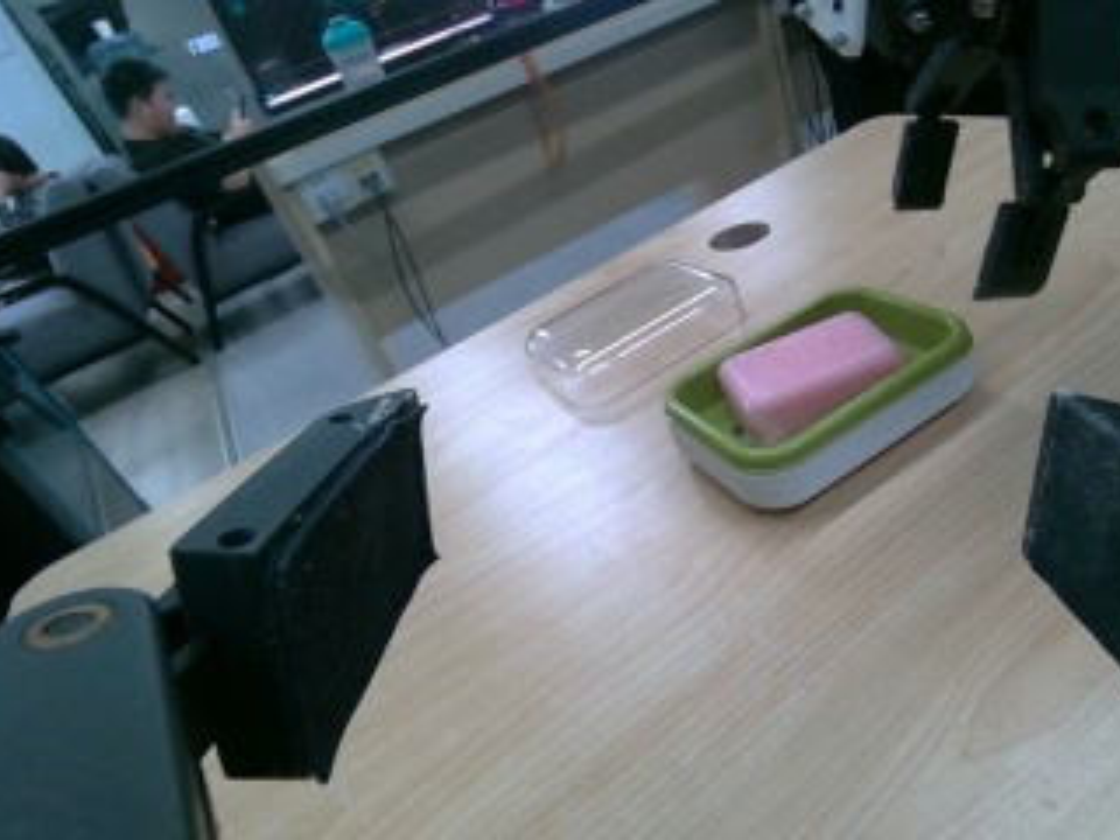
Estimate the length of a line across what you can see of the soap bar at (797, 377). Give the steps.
Real size ≈ 7.6 cm
Edges: (736, 408), (883, 335)
Apparent size = sqrt((883 - 736)^2 + (408 - 335)^2) = 164 px
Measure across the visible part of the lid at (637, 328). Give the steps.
Real size ≈ 14.4 cm
Edges: (542, 381), (726, 279)
Apparent size = sqrt((726 - 542)^2 + (381 - 279)^2) = 210 px
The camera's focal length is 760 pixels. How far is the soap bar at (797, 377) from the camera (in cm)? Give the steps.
Depth = focal length * real size / apparent size = 760 * 7.6 / 164 = 35.2 cm
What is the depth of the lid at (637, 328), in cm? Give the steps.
Depth = focal length * real size / apparent size = 760 * 14.4 / 210 = 52.1 cm
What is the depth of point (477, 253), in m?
1.463
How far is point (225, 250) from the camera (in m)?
2.765
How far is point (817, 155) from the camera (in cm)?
67.8
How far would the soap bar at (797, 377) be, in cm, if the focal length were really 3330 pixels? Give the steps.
Depth = focal length * real size / apparent size = 3330 * 7.6 / 164 = 154.3 cm
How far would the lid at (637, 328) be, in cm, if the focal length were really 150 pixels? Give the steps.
Depth = focal length * real size / apparent size = 150 * 14.4 / 210 = 10.3 cm
